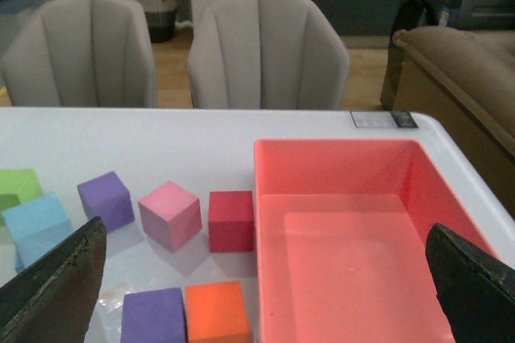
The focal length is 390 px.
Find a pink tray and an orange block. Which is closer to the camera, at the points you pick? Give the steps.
Pink tray: pixel (349, 207), depth ≈ 60.0 cm
Orange block: pixel (217, 323), depth ≈ 37.8 cm
Compare the depths: 37.8 < 60.0
Closer to the camera: orange block
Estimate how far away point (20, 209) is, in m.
0.493
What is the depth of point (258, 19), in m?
1.074
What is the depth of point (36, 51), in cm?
112.4
